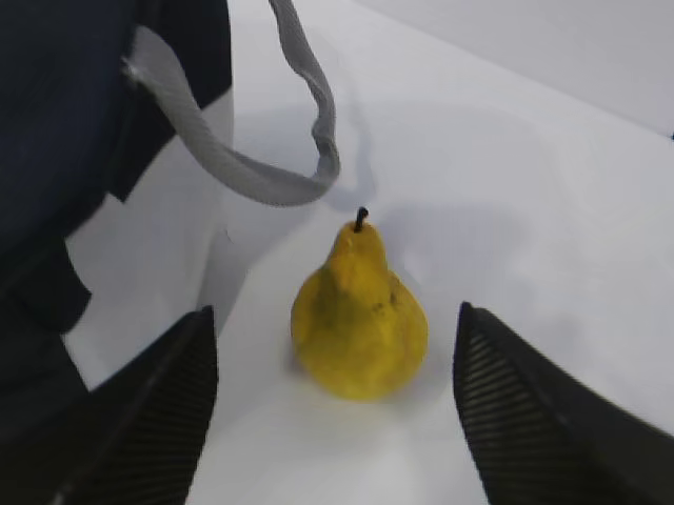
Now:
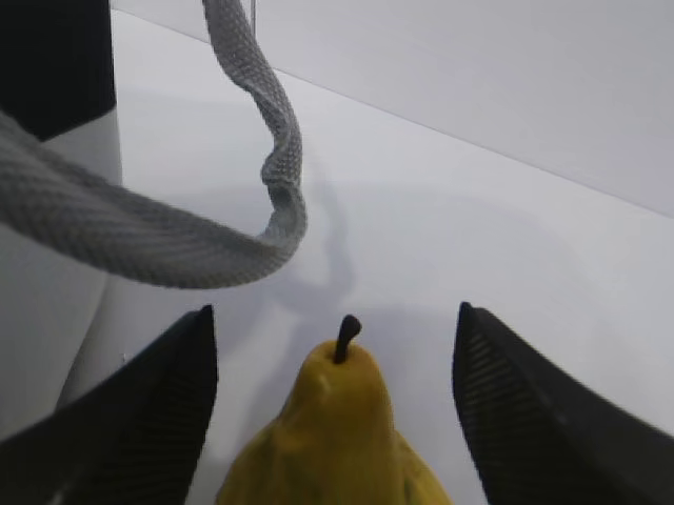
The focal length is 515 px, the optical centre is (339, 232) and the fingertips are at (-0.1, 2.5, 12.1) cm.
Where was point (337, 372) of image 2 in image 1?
[356, 236]
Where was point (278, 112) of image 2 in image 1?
[321, 93]
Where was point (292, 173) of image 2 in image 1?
[330, 132]
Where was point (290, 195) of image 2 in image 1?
[329, 147]
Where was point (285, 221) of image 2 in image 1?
[327, 165]
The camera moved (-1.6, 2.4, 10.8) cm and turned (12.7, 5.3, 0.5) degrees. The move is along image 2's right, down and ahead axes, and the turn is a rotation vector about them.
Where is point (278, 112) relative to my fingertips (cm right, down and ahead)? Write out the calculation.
In image 1: (321, 93)
Lens distortion: small
With the camera's turn undone = (321, 93) rotated by (-12.7, -5.3, -0.5) degrees = (274, 210)
Parallax in y = 210 - 112 = 98 px
Pixels from centre = 210 - 232 = -22 px
Depth = (focal length * move down - pixels from centre * move ahead) / parallax = (515 * 2.4 - (-22) * 10.8) / 98 = (1236 - (-237.6)) / 98 = 1473.6 / 98 = 15.0 cm
Right of the camera = (x - centre x) * depth / focal length = (278 - 339) * 15.0 / 515 = -1.8 cm
Down from the camera = (y - centre y) * depth / focal length = (112 - 232) * 15.0 / 515 = -3.5 cm
Offset = (right, down, depth) - fingertips = (-1.8, -3.5, 15.0) - (-0.1, 2.5, 12.1) = (-1.7, -6.0, 2.9) cm
Would the fingertips close on that exact spot? no
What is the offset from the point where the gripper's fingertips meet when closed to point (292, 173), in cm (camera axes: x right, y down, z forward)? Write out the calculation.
In image 1: (330, 132)
Lens distortion: small
With the camera's turn undone = (330, 132) rotated by (-12.7, -5.3, -0.5) degrees = (282, 248)
Parallax in y = 248 - 173 = 75 px
Pixels from centre = 248 - 232 = 16 px
Depth = (focal length * move down - pixels from centre * move ahead) / parallax = (515 * 2.4 - 16 * 10.8) / 75 = (1236 - 172.8) / 75 = 1063.2 / 75 = 14.2 cm
Right of the camera = (x - centre x) * depth / focal length = (292 - 339) * 14.2 / 515 = -1.3 cm
Down from the camera = (y - centre y) * depth / focal length = (173 - 232) * 14.2 / 515 = -1.6 cm
Offset = (right, down, depth) - fingertips = (-1.3, -1.6, 14.2) - (-0.1, 2.5, 12.1) = (-1.2, -4.1, 2.1) cm
Would the fingertips close on that exact spot? no
